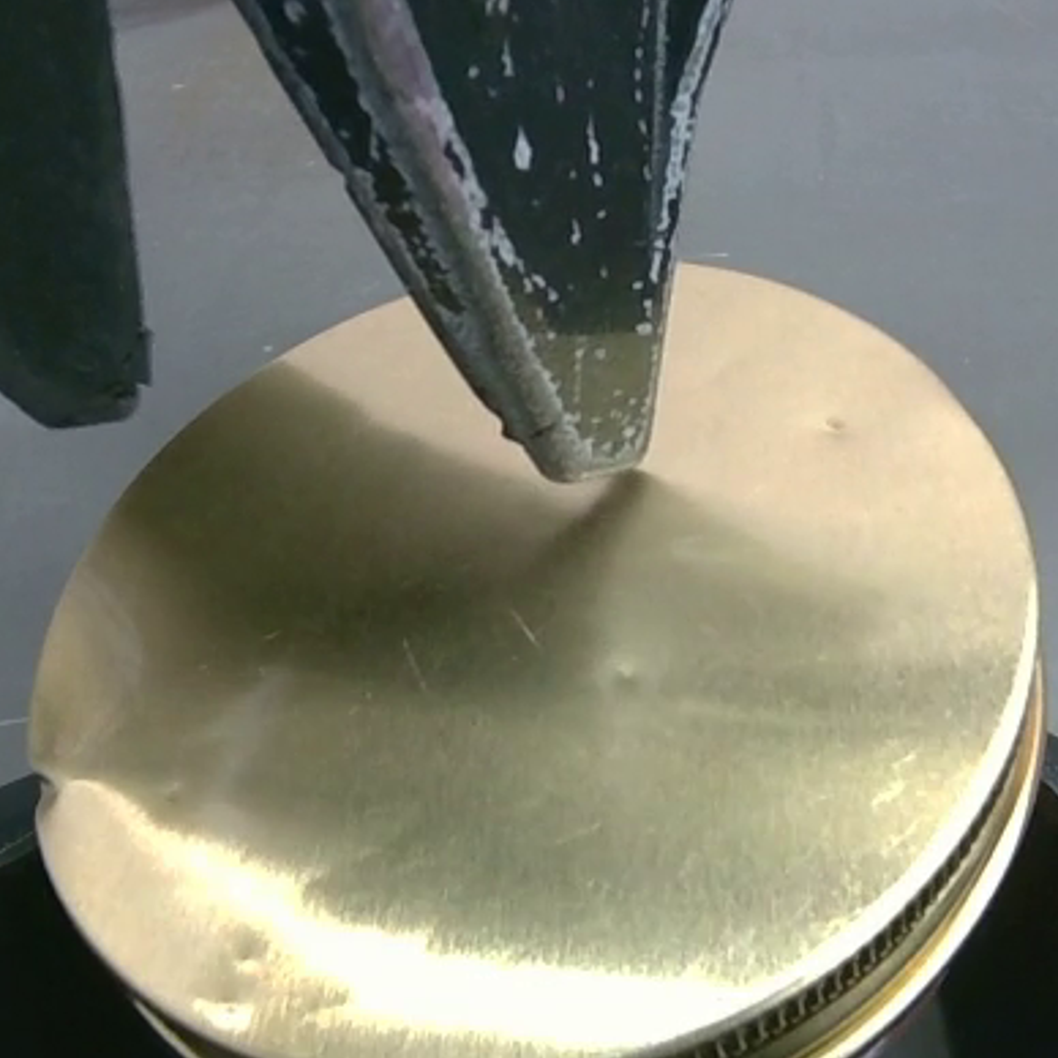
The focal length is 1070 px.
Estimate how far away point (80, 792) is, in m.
0.080
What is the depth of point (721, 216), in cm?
21.7
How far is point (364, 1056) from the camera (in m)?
0.066
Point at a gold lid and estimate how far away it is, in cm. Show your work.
Position in the image: (497, 808)
Edge pixels: (47, 779), (1035, 659)
Apparent span = √((1035 − 47)² + (779 − 659)²) = 995 px
Actual span ≈ 7.4 cm
Distance from the camera = focal length × actual span ÷ apparent span = 1070 × 7.4 ÷ 995 = 8.0 cm
